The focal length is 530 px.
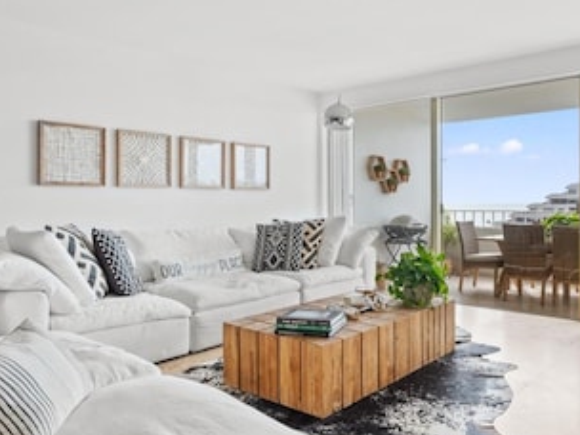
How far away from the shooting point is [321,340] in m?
2.52

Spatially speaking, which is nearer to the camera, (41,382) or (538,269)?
(41,382)

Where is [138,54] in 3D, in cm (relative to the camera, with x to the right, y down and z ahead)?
(-127, -141, 472)

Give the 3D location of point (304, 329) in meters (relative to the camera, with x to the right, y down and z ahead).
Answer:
(0.08, 0.53, 2.58)

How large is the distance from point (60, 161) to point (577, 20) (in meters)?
4.03

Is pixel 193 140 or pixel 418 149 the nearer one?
pixel 193 140

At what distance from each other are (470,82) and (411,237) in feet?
7.24

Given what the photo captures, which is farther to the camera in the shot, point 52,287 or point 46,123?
point 46,123

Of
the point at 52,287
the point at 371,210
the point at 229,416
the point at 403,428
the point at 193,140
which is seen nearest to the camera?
the point at 229,416

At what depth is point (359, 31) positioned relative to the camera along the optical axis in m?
4.06

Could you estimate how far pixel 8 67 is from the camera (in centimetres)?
406

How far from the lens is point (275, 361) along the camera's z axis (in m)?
2.63

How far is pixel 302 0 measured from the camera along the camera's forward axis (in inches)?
136

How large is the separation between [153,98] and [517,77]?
3.30m

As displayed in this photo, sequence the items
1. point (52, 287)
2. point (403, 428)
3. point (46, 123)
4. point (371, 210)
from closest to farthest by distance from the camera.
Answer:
point (403, 428), point (52, 287), point (46, 123), point (371, 210)

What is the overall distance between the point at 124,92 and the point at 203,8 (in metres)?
1.31

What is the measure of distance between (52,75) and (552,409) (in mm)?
4095

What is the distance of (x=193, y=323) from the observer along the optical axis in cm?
371

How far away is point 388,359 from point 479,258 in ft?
10.1

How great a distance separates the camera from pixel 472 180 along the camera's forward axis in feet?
21.1

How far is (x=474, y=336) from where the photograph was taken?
386cm

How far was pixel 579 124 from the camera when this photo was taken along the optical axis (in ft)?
14.2

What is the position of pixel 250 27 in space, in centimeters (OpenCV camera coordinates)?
(-27, -145, 405)
